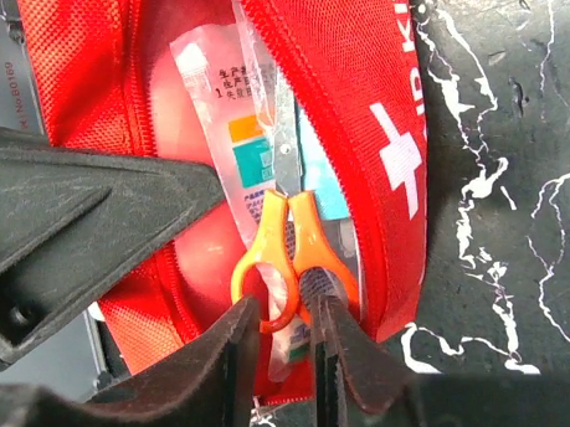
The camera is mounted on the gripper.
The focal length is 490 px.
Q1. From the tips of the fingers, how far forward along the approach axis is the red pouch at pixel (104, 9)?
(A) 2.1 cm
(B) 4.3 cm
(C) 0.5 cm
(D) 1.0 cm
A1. B

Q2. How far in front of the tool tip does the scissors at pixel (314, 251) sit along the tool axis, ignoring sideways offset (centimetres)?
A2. 1.0 cm.

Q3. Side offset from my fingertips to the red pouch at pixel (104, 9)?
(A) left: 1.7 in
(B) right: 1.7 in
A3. A

